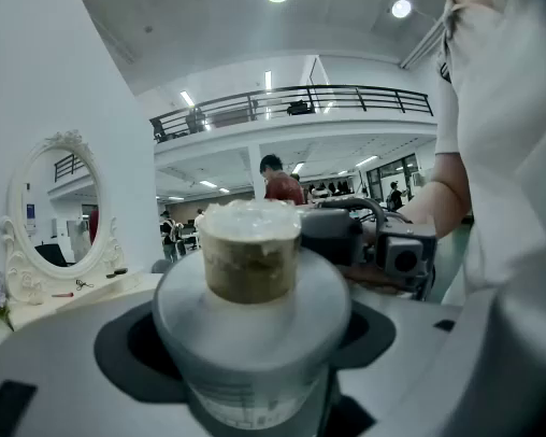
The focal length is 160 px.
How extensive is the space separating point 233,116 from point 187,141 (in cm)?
113.1

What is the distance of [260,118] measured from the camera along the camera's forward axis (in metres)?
3.079

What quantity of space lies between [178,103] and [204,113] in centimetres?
174.0

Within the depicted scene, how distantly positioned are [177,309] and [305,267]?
7.3cm

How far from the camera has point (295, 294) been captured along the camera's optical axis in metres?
0.081

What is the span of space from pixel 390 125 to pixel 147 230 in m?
4.831

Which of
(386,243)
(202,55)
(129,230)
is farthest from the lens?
(202,55)

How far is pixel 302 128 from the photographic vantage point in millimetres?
2924

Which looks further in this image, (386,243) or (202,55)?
(202,55)

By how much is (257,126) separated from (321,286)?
3.216 metres

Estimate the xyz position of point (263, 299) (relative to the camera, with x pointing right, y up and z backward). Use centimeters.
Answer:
(-0.4, -3.9, -7.5)

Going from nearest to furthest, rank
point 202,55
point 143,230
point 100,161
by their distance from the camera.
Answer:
point 100,161 < point 143,230 < point 202,55

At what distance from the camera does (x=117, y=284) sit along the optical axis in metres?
0.567

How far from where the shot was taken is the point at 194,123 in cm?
288.6

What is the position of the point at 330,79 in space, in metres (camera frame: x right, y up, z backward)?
(1.543, 3.340, -3.127)

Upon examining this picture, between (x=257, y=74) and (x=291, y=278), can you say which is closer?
(x=291, y=278)

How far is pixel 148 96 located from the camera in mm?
2980

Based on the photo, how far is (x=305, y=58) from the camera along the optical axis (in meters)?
3.111

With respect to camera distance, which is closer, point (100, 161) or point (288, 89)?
point (100, 161)

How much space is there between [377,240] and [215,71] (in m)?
4.961

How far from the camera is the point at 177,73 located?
8.789 ft

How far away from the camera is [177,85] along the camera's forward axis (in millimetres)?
3034

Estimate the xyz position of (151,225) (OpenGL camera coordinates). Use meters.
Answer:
(-0.947, -0.073, -1.055)
